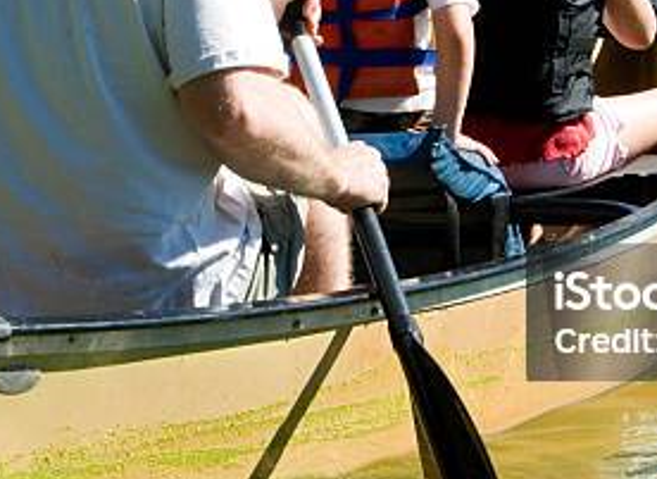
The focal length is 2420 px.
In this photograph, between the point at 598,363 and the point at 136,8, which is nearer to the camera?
the point at 136,8

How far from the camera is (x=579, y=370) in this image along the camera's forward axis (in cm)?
617

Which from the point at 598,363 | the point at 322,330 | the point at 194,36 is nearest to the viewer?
the point at 194,36

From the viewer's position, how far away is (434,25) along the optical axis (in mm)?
5713

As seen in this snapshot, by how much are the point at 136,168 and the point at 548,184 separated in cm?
231

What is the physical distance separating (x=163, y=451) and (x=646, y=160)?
2858 millimetres

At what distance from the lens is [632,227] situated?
5.92 m

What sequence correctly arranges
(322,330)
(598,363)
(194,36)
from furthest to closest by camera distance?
(598,363), (322,330), (194,36)

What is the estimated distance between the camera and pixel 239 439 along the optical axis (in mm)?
4868

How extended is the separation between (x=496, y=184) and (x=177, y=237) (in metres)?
1.39

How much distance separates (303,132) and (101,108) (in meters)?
0.36

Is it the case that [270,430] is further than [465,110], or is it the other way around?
[465,110]

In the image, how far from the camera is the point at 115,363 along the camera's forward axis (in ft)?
14.6

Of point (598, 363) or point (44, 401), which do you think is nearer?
point (44, 401)

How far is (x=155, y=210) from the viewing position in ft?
14.4

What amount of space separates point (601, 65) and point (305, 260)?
379cm

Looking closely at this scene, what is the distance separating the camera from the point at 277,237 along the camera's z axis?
15.9 feet

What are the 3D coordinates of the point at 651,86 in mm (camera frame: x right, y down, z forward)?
(1126, -531, 8418)

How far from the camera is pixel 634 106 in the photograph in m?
7.10

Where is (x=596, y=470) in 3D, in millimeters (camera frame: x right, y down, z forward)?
(624, 538, 5658)

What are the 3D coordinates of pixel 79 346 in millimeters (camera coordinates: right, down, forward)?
(-444, 191, 4354)

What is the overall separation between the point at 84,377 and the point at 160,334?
16cm

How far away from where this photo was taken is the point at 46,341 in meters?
4.28
